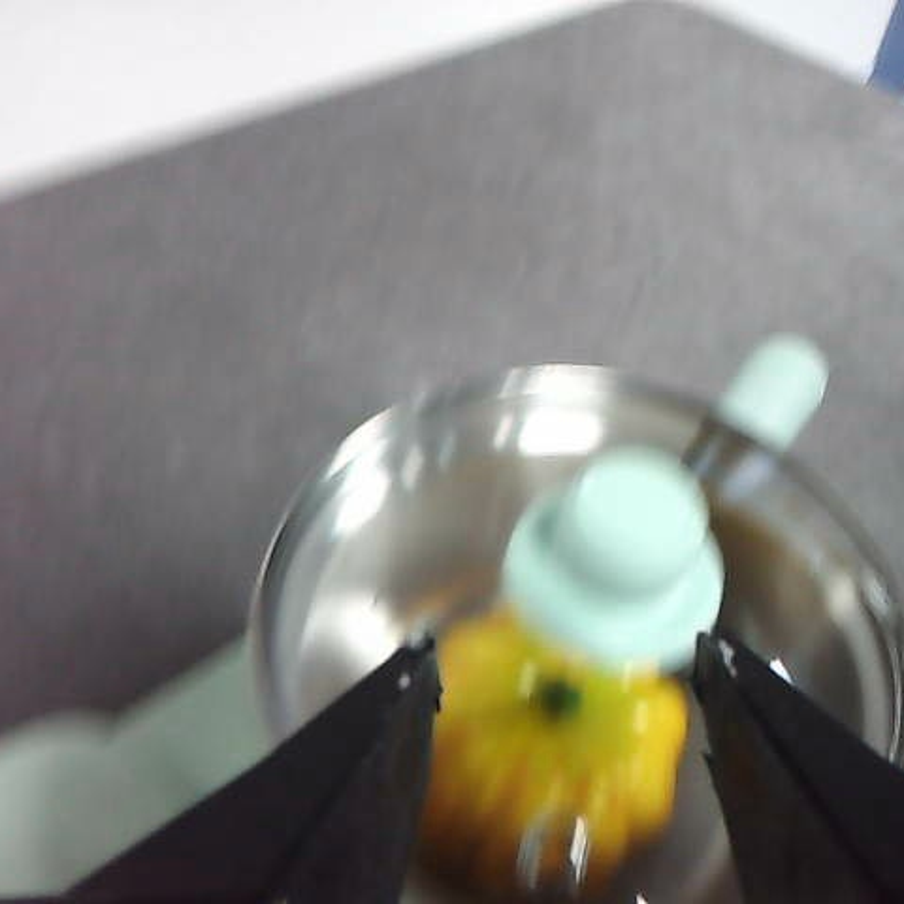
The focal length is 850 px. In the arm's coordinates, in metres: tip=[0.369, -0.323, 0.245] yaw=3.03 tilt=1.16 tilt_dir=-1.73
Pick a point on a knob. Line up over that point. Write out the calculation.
Knob: at (614, 554)
Where the gripper would land: (536, 895)
Gap right in the picture ≈ 0.010 m
Gap up in the picture ≈ 0.040 m
Picture right, in the arm's axes = (cos(yaw), sin(yaw)) = (cos(3.03), sin(3.03)) = (-0.994, 0.111)
Picture up, in the arm's axes = (-sin(yaw), cos(yaw)) = (-0.111, -0.994)
Move = gap right · picture right + gap up · picture up = 0.010 · (-0.994, 0.111) + 0.040 · (-0.111, -0.994) = (-0.014, -0.039) m
Target = tip + move = (0.369, -0.323) + (-0.014, -0.039) = (0.355, -0.362) m
Distance to move = √((-0.014)² + (-0.039)²) = 0.041 m
Lined up before moving (within 0.02 m)? 0.041 ≥ 0.02, so no
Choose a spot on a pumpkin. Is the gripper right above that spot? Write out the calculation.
Pumpkin: at (522, 756)
Where the gripper would land: (536, 895)
Gap right in the picture ≈ -0.005 m
Gap up in the picture ≈ 0.029 m
Picture right, in the arm's axes = (cos(yaw), sin(yaw)) = (cos(3.03), sin(3.03)) = (-0.994, 0.111)
Picture up, in the arm's axes = (-sin(yaw), cos(yaw)) = (-0.111, -0.994)
Move = gap right · picture right + gap up · picture up = -0.005 · (-0.994, 0.111) + 0.029 · (-0.111, -0.994) = (0.002, -0.029) m
Target = tip + move = (0.369, -0.323) + (0.002, -0.029) = (0.371, -0.352) m
Distance to move = √(0.002² + (-0.029)²) = 0.029 m
Lined up (within 0.02 m)? 0.029 ≥ 0.02, so no
